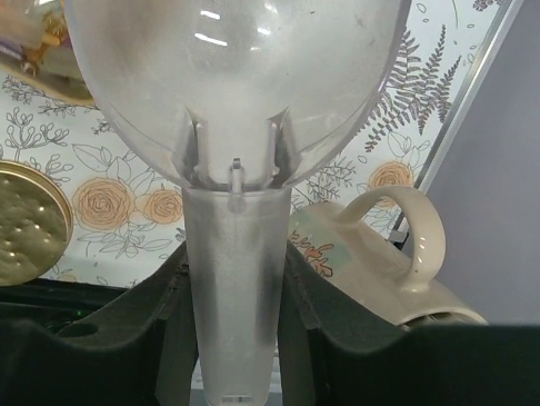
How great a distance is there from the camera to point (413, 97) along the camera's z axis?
0.322m

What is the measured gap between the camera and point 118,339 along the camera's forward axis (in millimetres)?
67

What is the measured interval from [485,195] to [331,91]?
0.307 meters

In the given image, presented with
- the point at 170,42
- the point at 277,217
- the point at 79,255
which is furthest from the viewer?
the point at 79,255

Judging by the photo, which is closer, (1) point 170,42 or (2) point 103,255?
(1) point 170,42

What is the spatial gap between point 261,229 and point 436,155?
290 millimetres

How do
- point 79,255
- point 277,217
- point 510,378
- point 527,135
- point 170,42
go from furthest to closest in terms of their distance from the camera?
point 527,135 → point 79,255 → point 277,217 → point 170,42 → point 510,378

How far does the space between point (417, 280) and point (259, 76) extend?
17.6 cm

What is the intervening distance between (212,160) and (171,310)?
31mm

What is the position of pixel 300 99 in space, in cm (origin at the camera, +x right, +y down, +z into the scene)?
(0.6, -1.9, 8.2)

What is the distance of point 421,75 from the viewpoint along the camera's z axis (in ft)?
1.037

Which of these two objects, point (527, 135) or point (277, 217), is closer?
point (277, 217)

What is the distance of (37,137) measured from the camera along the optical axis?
25.3 cm

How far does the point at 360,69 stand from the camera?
0.082m

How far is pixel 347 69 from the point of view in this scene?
0.081 m

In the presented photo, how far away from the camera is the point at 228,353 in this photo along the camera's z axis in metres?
0.119

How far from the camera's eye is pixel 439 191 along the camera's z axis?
0.386 meters

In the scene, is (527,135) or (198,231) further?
(527,135)

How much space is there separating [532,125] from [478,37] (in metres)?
0.074

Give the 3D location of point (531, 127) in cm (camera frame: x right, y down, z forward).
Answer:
(18.7, -5.4, 32.1)

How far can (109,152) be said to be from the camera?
27.1cm

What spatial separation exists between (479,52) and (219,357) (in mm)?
303

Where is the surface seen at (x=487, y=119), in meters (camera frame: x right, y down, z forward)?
(0.172, -0.066, 0.353)
